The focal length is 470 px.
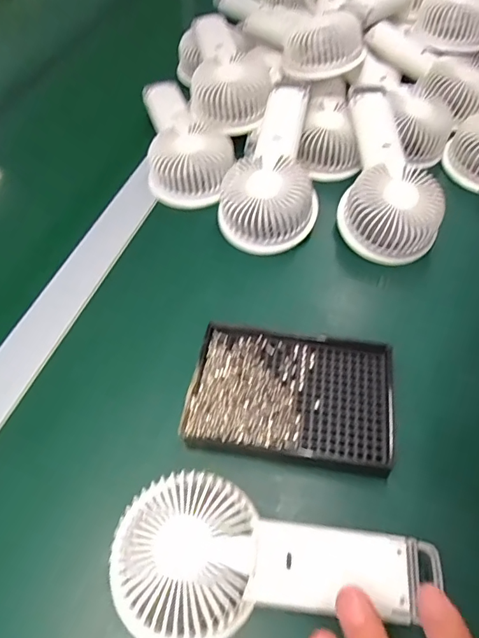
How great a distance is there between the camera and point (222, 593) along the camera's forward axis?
0.26 m

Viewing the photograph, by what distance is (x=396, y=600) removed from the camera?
25.8 centimetres

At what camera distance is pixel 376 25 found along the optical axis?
0.52 meters

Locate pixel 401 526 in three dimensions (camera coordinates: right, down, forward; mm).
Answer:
(115, 146, 342)

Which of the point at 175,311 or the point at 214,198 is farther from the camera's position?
the point at 175,311

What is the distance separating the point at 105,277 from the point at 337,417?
1.025 ft

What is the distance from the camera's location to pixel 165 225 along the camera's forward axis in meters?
0.49

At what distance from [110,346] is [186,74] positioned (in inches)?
13.42

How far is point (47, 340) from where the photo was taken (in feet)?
1.76

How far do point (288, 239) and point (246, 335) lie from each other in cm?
10.8

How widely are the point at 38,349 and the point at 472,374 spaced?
44.3cm

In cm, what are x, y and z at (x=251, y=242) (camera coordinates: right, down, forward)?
(1.1, -6.9, 42.0)

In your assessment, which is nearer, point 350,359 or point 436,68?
point 350,359

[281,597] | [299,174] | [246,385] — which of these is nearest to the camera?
[281,597]

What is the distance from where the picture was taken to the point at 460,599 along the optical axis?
31.9cm

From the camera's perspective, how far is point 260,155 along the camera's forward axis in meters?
0.42

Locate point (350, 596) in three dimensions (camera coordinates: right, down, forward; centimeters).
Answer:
(4.9, 12.2, 21.6)

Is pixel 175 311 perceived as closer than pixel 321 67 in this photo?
No

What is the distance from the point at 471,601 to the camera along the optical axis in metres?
0.32

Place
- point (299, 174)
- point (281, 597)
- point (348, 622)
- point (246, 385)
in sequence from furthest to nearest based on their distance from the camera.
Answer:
point (299, 174) → point (246, 385) → point (281, 597) → point (348, 622)

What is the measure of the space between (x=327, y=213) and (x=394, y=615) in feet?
1.07

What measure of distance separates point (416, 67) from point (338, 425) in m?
0.44

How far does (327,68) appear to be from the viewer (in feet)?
1.53
